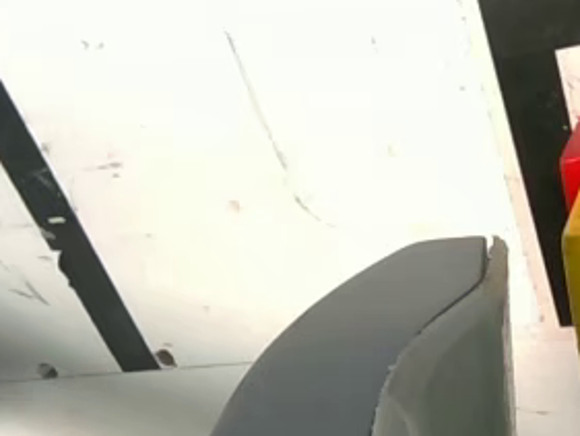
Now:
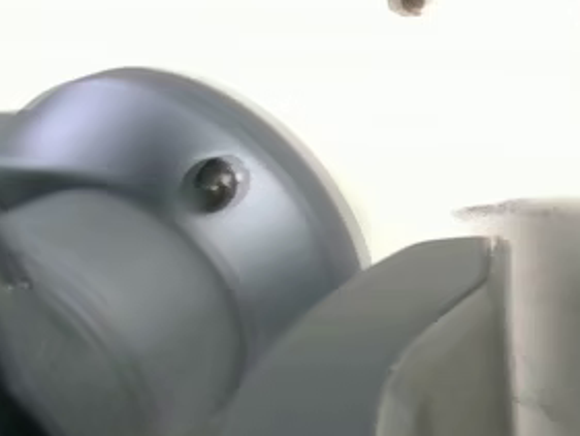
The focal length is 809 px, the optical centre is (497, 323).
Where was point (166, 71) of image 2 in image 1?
out of view
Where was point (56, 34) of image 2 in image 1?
out of view
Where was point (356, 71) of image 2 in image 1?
out of view
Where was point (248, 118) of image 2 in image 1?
out of view
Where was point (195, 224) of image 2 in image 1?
out of view
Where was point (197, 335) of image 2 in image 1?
out of view
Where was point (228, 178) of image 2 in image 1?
out of view
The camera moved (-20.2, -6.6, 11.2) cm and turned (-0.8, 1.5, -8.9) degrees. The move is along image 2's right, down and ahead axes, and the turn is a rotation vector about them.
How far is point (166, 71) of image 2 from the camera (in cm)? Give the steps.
In image 1: out of view, so can't triangulate
Estimated depth ~ 18.9 cm
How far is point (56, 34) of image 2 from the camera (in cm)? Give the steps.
In image 1: out of view, so can't triangulate
Estimated depth ~ 19.4 cm
